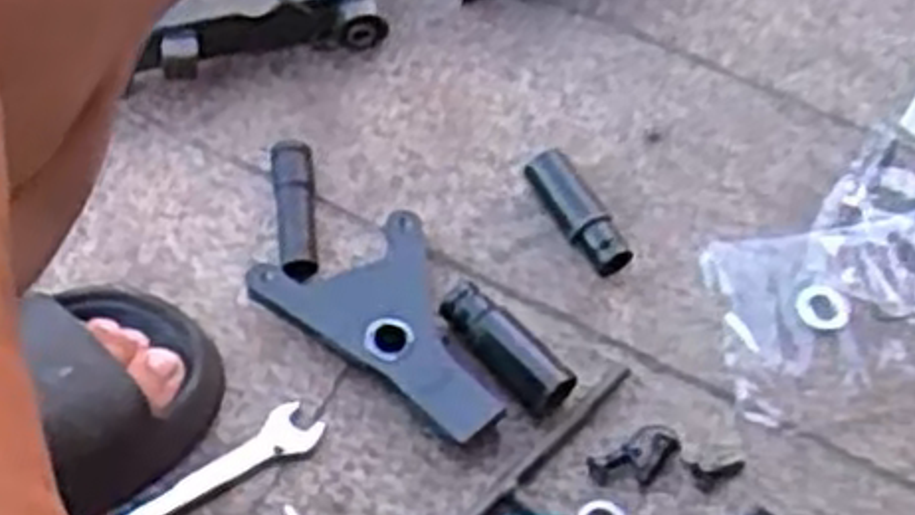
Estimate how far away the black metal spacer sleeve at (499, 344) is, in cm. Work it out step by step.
Opposite edges: (447, 293), (562, 405)
True span ≈ 8.3 cm
Apparent span = √((562 − 447)² + (405 − 293)²) = 161 px
Focal length ≈ 1400 px
Depth = focal length × true span ÷ apparent span = 1400 × 8.3 ÷ 161 = 72.2 cm
